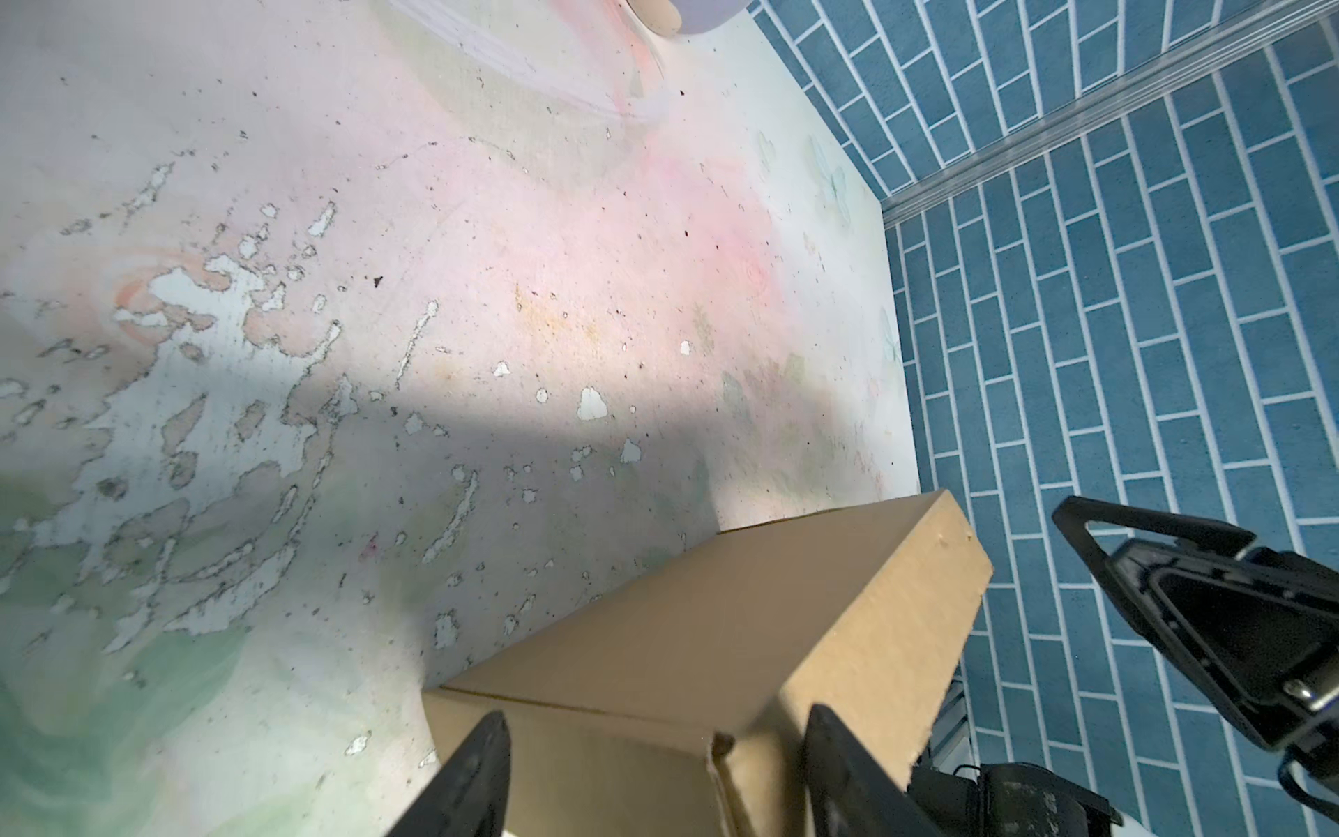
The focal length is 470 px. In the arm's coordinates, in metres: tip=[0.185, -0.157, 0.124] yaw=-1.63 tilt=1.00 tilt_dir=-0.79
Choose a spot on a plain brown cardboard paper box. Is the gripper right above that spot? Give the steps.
Plain brown cardboard paper box: at (657, 695)
Where the gripper would land: (647, 730)
Gap right in the picture ~ 0.016 m
Gap up in the picture ~ 0.001 m
Picture right, in the arm's axes = (cos(yaw), sin(yaw)) = (cos(-1.63), sin(-1.63)) = (-0.059, -0.998)
Picture up, in the arm's axes = (-sin(yaw), cos(yaw)) = (0.998, -0.059)
Move = gap right * picture right + gap up * picture up = 0.016 * (-0.059, -0.998) + 0.001 * (0.998, -0.059) = (0.000, -0.016) m
Target = tip + move = (0.185, -0.157) + (0.000, -0.016) = (0.185, -0.173) m
Distance to move = sqrt(0.000**2 + (-0.016)**2) = 0.016 m
Lined up (within 0.02 m)? 0.016 < 0.02, so yes
